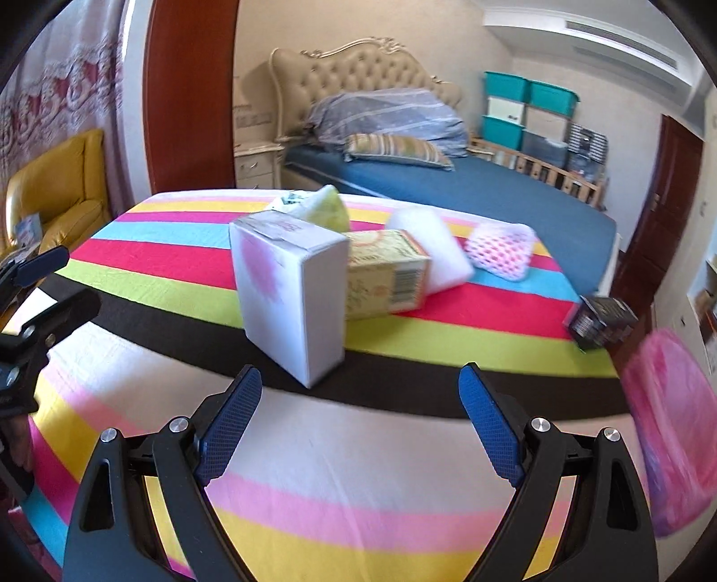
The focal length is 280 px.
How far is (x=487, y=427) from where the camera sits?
0.264ft

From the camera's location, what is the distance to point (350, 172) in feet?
4.022

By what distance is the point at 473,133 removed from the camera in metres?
2.806

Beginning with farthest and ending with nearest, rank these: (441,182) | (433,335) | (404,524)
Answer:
1. (441,182)
2. (433,335)
3. (404,524)

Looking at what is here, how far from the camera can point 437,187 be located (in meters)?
0.996

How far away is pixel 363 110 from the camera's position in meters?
1.456

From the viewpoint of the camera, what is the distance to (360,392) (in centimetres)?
16.5

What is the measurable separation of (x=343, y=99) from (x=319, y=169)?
51.4 centimetres

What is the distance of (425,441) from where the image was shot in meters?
0.140

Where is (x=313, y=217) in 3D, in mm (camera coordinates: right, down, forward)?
(-33, -54, 186)

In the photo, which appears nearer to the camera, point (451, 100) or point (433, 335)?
point (433, 335)

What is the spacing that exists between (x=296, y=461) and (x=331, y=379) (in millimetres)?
59

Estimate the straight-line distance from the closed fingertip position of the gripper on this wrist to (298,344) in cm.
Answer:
3.7

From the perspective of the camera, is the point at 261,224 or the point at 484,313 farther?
the point at 484,313

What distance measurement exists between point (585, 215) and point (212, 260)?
1.749m

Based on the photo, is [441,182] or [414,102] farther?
[414,102]

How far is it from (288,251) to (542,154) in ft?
11.087

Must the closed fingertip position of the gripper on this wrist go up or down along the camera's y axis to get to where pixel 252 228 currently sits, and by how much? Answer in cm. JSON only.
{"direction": "up", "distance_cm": 7.2}

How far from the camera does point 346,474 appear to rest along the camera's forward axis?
12.3cm

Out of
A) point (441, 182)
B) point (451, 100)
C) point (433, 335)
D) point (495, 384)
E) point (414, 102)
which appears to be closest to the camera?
point (495, 384)

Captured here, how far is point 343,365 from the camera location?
180mm

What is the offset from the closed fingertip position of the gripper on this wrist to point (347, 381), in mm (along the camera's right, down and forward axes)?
(-10, 19, 42)

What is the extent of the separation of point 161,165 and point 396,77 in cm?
215.6

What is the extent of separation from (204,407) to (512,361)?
0.672 feet

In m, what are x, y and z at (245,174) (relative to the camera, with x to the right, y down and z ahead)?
(-0.690, -0.720, 1.432)

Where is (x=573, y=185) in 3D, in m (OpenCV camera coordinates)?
(2.262, -1.172, 2.118)

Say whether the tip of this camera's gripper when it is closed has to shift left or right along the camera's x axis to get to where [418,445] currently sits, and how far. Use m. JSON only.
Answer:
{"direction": "right", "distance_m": 0.032}
